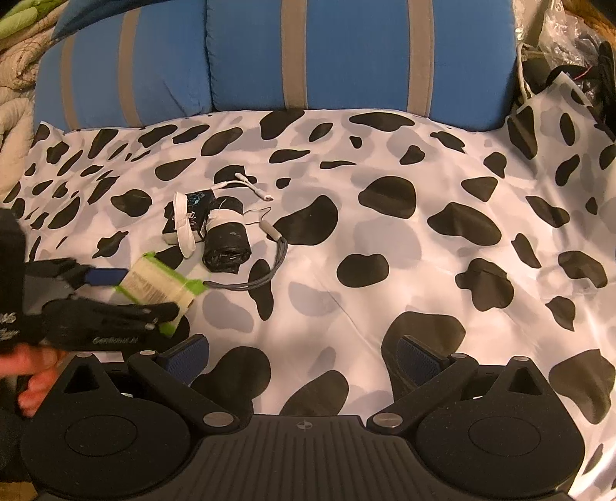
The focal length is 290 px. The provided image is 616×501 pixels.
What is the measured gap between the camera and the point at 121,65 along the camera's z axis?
1.379 feet

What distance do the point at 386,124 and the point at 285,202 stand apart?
8.69 inches

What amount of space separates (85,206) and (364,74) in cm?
52.5

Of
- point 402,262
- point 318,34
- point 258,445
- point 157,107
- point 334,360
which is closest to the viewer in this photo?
point 258,445

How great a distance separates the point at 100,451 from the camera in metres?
0.04

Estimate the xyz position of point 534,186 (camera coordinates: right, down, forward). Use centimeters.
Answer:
(34.7, -12.3, 32.0)

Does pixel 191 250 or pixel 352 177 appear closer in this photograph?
pixel 191 250

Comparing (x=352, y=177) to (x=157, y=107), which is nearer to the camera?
(x=352, y=177)

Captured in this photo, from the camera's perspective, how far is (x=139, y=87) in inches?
18.06

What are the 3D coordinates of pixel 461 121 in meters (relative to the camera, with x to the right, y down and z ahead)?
(0.280, -0.262, 0.413)

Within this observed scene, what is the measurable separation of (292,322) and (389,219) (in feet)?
0.49

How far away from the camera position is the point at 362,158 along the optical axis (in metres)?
0.38

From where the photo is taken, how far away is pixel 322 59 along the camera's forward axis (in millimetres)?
398

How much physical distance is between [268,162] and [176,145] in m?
0.18

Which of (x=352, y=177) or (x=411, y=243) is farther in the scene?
(x=352, y=177)

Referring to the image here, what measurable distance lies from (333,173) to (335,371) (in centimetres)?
25.5

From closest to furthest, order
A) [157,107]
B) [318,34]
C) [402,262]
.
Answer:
[402,262], [318,34], [157,107]

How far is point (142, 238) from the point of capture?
32.8cm

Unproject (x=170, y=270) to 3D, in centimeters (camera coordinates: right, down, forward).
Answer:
(-13.7, 0.3, 27.2)

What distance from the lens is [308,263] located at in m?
0.29

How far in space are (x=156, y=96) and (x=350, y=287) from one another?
0.56m

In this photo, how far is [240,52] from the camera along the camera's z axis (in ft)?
1.36

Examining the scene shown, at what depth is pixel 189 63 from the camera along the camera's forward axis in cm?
44.4
